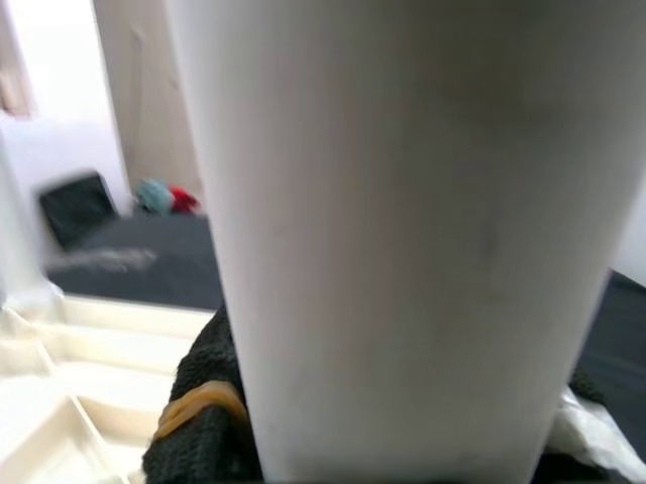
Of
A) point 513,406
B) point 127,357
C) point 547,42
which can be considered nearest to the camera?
point 547,42

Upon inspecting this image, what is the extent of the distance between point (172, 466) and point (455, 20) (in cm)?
7.0

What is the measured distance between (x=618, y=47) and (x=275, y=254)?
43 millimetres

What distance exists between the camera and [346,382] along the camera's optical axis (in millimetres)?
58

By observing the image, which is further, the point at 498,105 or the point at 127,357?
the point at 127,357

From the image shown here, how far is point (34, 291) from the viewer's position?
397mm

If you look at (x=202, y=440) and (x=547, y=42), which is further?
(x=202, y=440)

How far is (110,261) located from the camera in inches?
23.40

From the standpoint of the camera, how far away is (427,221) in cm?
4.7

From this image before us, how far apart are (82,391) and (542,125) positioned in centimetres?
36.9

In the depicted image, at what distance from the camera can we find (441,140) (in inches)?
1.70

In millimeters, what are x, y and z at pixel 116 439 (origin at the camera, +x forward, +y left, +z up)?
(276, 140, -137)

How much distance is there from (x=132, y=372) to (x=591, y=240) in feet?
1.156

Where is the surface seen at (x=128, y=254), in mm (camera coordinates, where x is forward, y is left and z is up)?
(624, 297, -26)

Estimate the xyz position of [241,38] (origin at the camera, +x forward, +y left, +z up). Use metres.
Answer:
(0.044, 0.009, 0.021)

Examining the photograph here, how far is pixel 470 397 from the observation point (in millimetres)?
59

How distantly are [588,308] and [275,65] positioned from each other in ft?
0.184

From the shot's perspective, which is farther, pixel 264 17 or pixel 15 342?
pixel 15 342

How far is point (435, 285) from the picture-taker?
0.164ft

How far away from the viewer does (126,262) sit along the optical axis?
1.946ft

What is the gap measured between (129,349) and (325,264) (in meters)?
0.353

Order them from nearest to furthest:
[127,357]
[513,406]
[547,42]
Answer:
1. [547,42]
2. [513,406]
3. [127,357]

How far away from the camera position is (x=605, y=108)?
0.142ft
